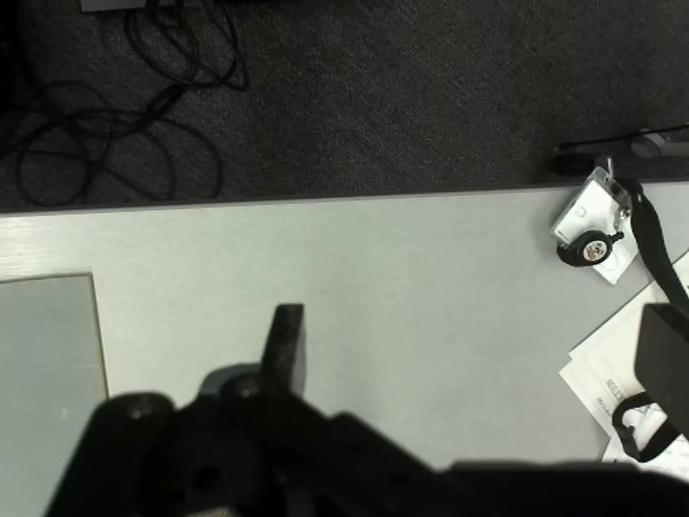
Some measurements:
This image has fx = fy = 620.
**Question:** Tell me which of the point at (557, 33) and the point at (496, 272) sits nearer to the lens.
**Answer:** the point at (496, 272)

**Question:** Please tell me the depth of the point at (4, 462) as seen from the camera. I need it in feet.
**Answer:** roughly 1.6 ft

**Question:** How distant is the point at (557, 33) from the point at (4, 462), in feet?
**Answer:** roughly 4.1 ft

**Question:** Has the point at (573, 91) got more than 7.3 ft of space between it and the camera?
**Answer:** no

